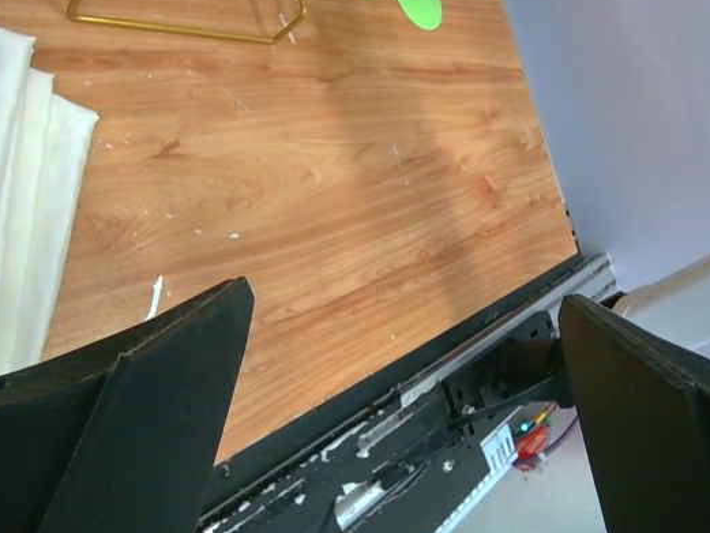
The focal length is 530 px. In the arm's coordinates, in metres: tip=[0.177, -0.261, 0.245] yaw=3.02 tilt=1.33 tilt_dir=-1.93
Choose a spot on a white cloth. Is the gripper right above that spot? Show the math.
White cloth: pixel (26, 135)
Spot straight below the gripper: (125, 361)
Error right in the picture: about -0.078 m
Error up in the picture: about 0.109 m
Picture right, in the arm's axes = (cos(yaw), sin(yaw)) = (cos(3.02), sin(3.02)) = (-0.993, 0.121)
Picture up, in the arm's axes = (-sin(yaw), cos(yaw)) = (-0.121, -0.993)
Move = error right * picture right + error up * picture up = -0.078 * (-0.993, 0.121) + 0.109 * (-0.121, -0.993) = (0.064, -0.118) m
New position = tip + move = (0.177, -0.261) + (0.064, -0.118) = (0.241, -0.379) m
Distance to move = sqrt(0.064^2 + (-0.118)^2) = 0.134 m
Lined up (within 0.02 m)? 0.134 >= 0.02, so no
